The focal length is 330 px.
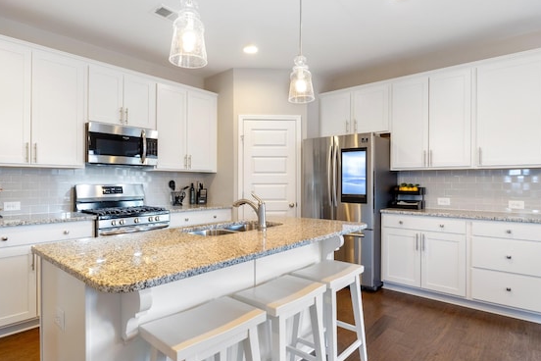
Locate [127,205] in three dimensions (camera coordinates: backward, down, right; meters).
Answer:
(-3.69, 0.29, -1.65)

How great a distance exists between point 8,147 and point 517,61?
466cm

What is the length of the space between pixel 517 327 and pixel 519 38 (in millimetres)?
2817

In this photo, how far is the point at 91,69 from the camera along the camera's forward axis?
3160 millimetres

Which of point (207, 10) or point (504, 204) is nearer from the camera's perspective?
point (207, 10)

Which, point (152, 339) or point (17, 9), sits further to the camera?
point (17, 9)

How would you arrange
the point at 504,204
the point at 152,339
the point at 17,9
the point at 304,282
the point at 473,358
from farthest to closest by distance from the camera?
the point at 504,204
the point at 17,9
the point at 473,358
the point at 304,282
the point at 152,339

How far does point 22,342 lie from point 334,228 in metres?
2.50

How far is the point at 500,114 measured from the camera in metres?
3.30

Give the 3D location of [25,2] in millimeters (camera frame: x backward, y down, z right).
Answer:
(-2648, -1488, -2049)

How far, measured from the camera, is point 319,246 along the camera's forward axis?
2.47 m

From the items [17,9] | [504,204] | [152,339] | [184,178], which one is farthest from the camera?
[184,178]

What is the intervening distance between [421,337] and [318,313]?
131 cm

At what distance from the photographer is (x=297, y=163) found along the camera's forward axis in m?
4.31

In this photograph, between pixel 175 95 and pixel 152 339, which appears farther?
pixel 175 95

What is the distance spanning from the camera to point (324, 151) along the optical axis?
3.98m

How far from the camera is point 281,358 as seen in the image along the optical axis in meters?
1.51

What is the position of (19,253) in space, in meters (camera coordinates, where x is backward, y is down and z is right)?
(-2.43, 0.57, -1.95)

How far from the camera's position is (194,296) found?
1557mm

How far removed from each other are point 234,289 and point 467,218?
2.53 meters

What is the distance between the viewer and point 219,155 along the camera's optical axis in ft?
14.5

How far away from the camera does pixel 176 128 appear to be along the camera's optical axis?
395 centimetres

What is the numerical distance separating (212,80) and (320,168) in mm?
1994
